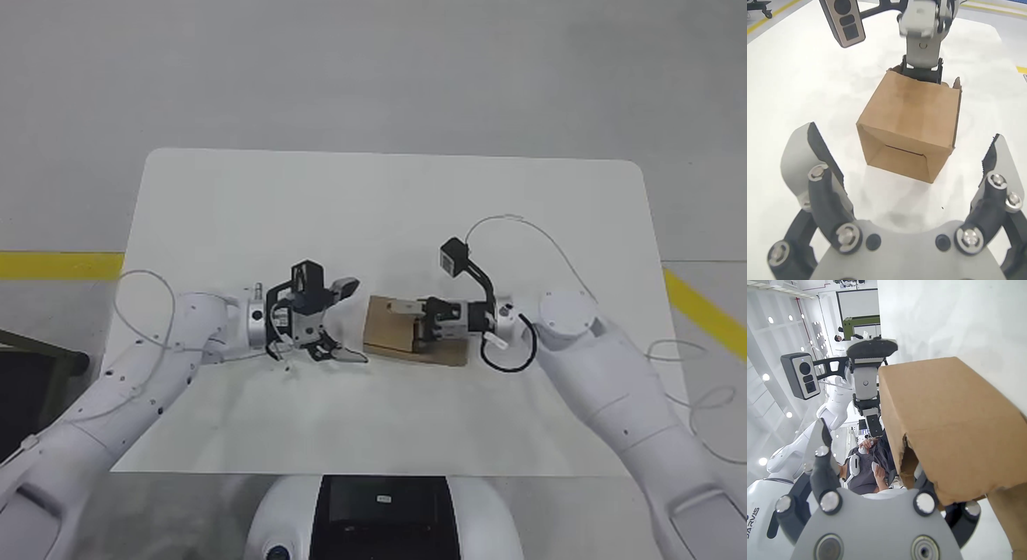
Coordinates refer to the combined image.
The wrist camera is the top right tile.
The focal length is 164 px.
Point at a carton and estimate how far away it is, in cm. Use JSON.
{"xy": [910, 114], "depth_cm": 14.4}
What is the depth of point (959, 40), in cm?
41.7
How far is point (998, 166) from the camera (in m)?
0.093
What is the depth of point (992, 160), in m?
0.101
